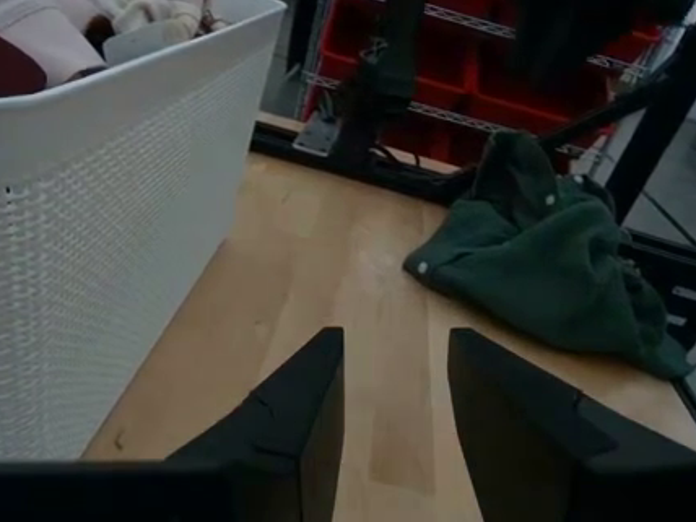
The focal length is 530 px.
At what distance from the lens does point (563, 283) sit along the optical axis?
498 millimetres

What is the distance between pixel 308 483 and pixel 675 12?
423 millimetres

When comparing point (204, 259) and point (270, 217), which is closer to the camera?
point (204, 259)

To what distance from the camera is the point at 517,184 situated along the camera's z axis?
2.006 feet

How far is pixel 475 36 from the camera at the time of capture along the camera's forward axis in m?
2.061

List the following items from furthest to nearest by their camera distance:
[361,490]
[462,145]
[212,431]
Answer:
[462,145], [361,490], [212,431]

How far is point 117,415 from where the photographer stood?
314 mm

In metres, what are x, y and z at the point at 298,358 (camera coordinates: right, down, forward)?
(-0.008, 0.016, 0.088)

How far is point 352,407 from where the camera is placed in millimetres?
367

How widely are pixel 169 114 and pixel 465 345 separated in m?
0.201

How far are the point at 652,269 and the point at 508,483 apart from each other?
777 mm

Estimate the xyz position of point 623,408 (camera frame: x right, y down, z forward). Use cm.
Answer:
(23.5, 12.6, 44.4)

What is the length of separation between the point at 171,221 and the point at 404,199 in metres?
0.439

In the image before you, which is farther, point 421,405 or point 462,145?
point 462,145

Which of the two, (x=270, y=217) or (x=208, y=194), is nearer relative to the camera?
(x=208, y=194)

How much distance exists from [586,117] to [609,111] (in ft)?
0.089

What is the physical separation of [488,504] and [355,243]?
1.603ft

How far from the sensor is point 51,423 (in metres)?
0.236

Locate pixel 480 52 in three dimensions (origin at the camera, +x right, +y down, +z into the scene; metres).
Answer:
(0.530, -0.833, 2.100)

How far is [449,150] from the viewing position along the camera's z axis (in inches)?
80.19

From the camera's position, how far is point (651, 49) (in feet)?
6.542

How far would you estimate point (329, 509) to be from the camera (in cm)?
8.6

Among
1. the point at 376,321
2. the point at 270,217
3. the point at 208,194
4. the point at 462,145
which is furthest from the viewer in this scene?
the point at 462,145
